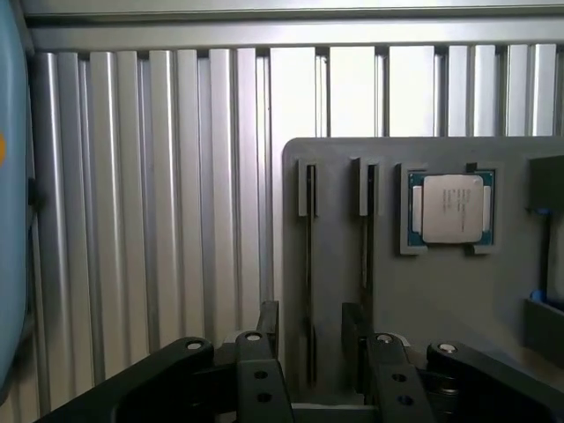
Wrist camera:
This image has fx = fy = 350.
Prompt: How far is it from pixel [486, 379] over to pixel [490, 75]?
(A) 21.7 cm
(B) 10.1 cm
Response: A

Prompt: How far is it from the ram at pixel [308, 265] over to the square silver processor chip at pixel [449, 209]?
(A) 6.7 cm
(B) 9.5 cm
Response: B

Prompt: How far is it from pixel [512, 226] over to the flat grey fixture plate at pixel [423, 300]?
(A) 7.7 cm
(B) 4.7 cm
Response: A

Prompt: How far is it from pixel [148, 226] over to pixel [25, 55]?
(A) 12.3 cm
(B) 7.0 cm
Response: A

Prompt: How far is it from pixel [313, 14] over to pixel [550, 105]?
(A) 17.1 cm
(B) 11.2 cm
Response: A

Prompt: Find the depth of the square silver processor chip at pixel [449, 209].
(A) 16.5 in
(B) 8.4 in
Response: B

